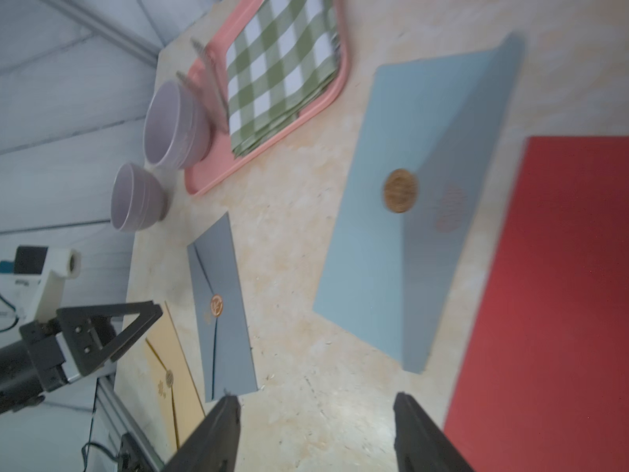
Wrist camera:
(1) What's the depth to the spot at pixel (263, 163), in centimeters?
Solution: 33.1 cm.
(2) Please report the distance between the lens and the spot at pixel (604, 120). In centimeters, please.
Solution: 14.9 cm.
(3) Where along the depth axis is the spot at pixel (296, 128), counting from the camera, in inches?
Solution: 11.9 in.
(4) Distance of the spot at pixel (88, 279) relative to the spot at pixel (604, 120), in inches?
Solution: 31.9 in.
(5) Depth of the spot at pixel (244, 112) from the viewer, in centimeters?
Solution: 33.5 cm.
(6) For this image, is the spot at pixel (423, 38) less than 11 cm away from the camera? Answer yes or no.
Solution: No.
